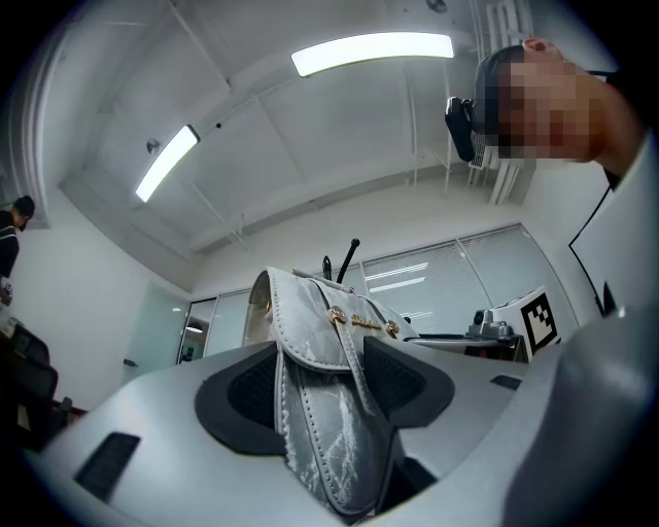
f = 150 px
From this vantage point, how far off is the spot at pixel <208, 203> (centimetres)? Looking through the camera, the spot at pixel <208, 203> is about 201.5 centimetres away.
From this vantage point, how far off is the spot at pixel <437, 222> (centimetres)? Looking through the camera, the spot at pixel <437, 222> is about 178.5 centimetres away.
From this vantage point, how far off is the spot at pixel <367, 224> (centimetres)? Looking through the camera, the spot at pixel <367, 224> is about 210.1 centimetres away.
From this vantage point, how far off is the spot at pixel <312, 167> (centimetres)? Looking through the camera, the spot at pixel <312, 167> is about 198.9 centimetres away.
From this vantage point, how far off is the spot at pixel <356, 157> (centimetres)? Looking through the camera, the spot at pixel <356, 157> is about 191.5 centimetres away.
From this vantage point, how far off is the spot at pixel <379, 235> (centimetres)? Looking through the camera, the spot at pixel <379, 235> is about 195.9 centimetres away.
